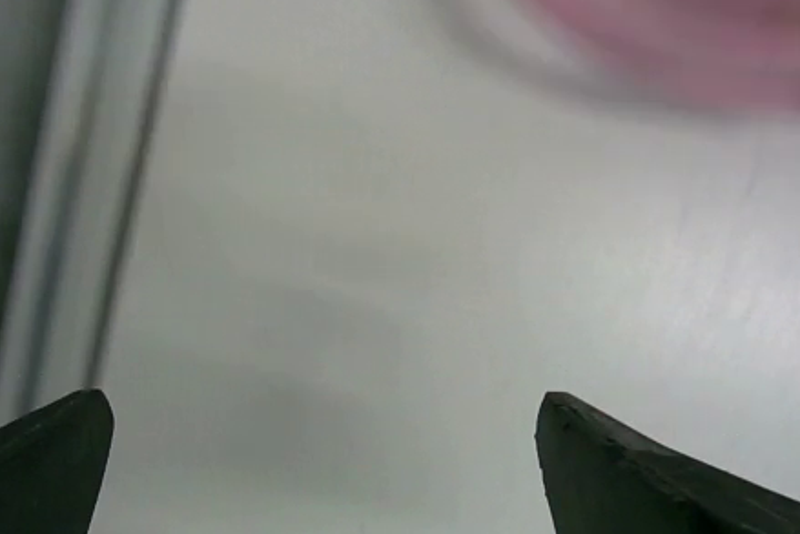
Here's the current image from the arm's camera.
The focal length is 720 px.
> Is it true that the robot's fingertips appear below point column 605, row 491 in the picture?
No.
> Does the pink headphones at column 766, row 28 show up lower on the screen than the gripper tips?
No.
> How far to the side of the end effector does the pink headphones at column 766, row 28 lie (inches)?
For the pink headphones at column 766, row 28: 5.1 inches right.
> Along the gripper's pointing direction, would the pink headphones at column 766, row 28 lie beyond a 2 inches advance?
yes
